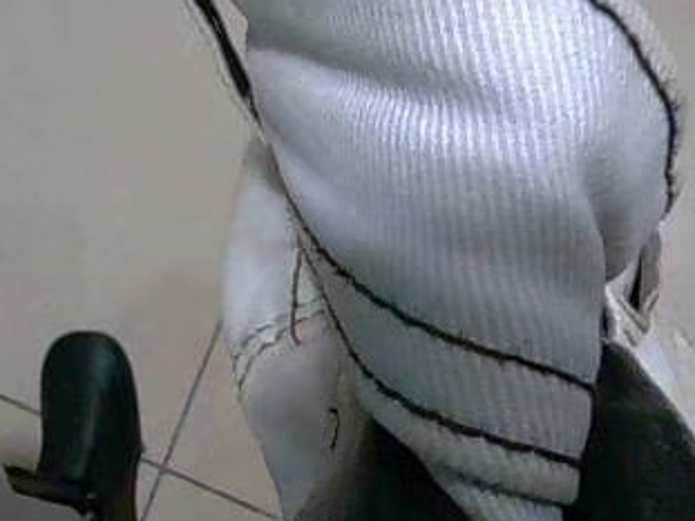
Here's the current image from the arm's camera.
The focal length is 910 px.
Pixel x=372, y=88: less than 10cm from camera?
yes
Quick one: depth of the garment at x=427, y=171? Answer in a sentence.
From where the picture was taken, the garment at x=427, y=171 is about 6.0cm away.
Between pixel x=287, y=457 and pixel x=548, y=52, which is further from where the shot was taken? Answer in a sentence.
In terms of distance to the camera, between pixel x=548, y=52 and pixel x=287, y=457 the larger belongs to pixel x=287, y=457.
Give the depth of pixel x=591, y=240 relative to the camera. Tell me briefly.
The camera is separated from pixel x=591, y=240 by 6.2cm.
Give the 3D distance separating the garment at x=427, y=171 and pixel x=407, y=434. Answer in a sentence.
As the crow flies, the garment at x=427, y=171 to pixel x=407, y=434 is 1.9cm.
